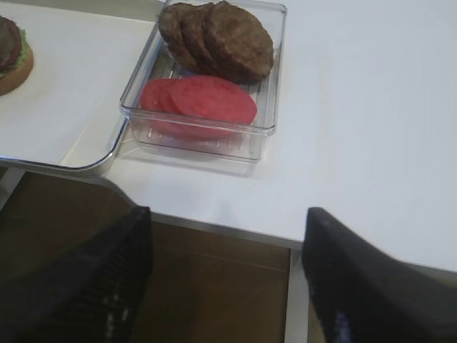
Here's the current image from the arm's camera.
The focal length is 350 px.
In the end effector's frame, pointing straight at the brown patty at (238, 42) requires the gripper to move up.
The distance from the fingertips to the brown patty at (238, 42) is 11.2 inches.
